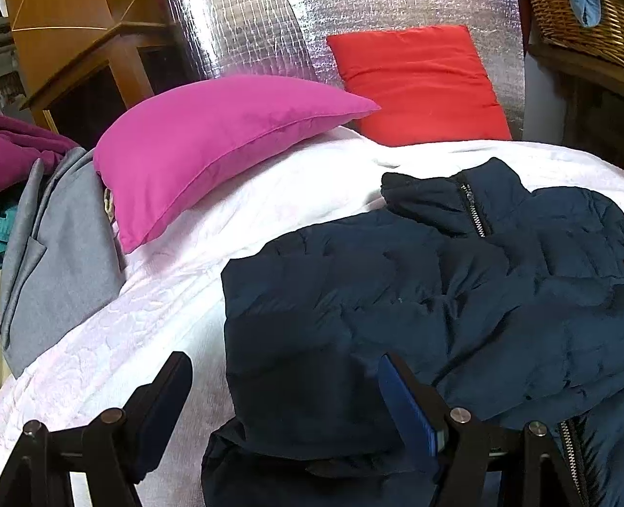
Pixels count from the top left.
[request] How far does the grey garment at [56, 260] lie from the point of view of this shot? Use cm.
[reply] around 32.7 cm
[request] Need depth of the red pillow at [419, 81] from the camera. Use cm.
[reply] around 58.1 cm
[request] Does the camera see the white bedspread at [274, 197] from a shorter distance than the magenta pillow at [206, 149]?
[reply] no
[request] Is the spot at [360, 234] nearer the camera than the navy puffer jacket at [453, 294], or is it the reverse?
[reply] the navy puffer jacket at [453, 294]
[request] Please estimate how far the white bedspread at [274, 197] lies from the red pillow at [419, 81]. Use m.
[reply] around 0.486 m
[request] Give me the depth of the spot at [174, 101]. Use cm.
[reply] around 34.3 cm
